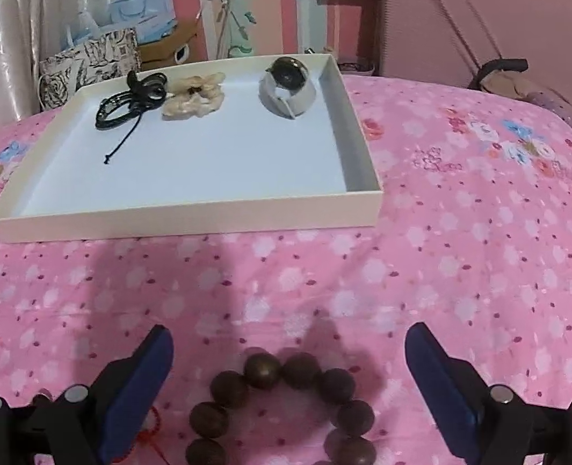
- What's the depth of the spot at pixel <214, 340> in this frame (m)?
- Looks like 0.176 m.
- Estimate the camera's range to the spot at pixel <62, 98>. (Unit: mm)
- Somewhere near 559 mm.
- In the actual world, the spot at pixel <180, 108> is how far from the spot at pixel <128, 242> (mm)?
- Roughly 162 mm.
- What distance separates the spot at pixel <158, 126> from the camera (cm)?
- Approximately 31.5 cm.
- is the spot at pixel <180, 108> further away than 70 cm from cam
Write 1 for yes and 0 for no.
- 0
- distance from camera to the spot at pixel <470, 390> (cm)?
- Its depth is about 7.0 cm.
